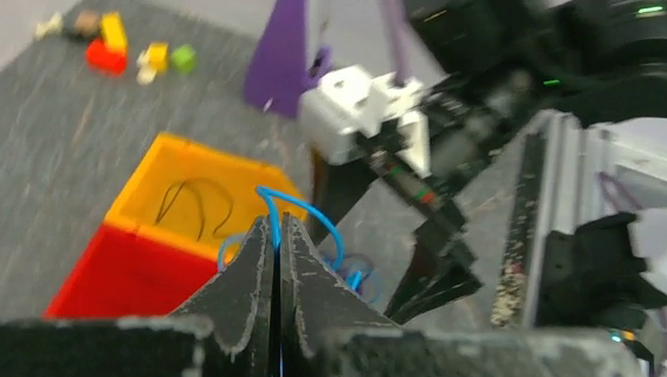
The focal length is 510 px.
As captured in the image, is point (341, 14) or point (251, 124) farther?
point (341, 14)

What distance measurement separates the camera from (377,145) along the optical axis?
0.891 ft

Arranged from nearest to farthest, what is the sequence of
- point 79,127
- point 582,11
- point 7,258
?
point 582,11
point 7,258
point 79,127

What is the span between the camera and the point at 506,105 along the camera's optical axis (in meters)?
0.323

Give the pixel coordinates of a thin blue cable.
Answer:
(304,208)

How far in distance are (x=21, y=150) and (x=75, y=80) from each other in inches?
5.13

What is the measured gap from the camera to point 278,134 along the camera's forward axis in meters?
0.671

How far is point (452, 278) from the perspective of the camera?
13.55 inches

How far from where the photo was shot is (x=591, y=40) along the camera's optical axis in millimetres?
293

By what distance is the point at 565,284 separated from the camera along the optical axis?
0.568 m

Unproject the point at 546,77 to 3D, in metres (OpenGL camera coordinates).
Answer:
(0.126, 0.067, -0.312)

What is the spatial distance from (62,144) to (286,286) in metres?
0.615

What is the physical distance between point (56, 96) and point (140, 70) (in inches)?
4.59

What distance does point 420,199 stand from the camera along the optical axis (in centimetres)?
29.7

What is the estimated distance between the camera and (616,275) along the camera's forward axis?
1.540 feet

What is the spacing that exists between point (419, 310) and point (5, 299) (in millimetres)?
415

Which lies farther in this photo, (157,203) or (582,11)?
(157,203)

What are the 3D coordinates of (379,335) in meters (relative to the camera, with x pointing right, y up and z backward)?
(0.003, -0.010, -0.034)
